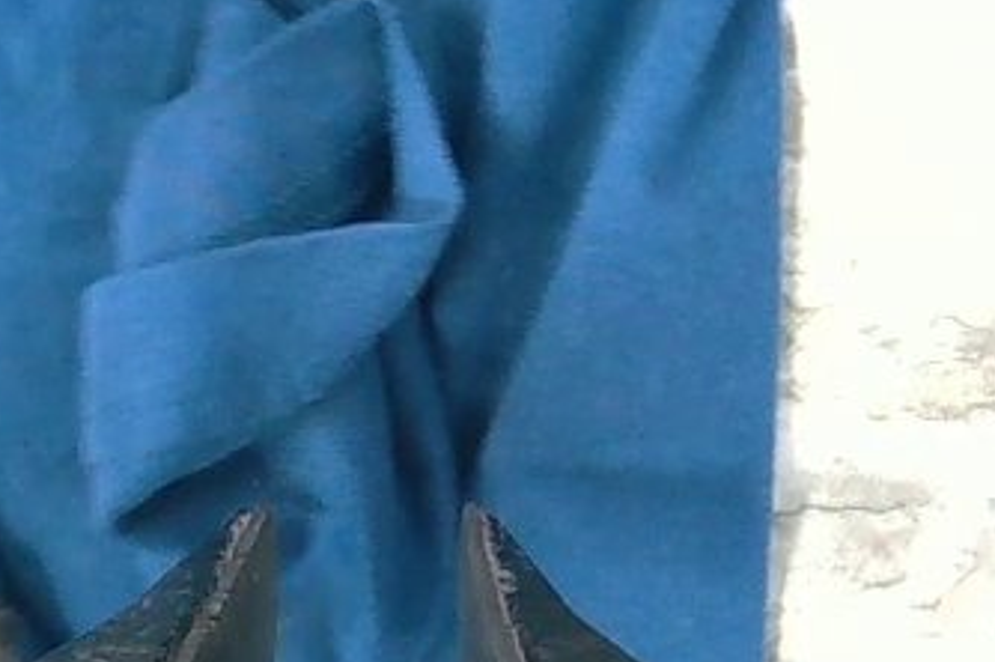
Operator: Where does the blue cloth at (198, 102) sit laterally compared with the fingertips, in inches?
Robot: Left by 0.9 inches
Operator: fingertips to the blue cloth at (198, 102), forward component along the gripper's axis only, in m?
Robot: 0.046 metres
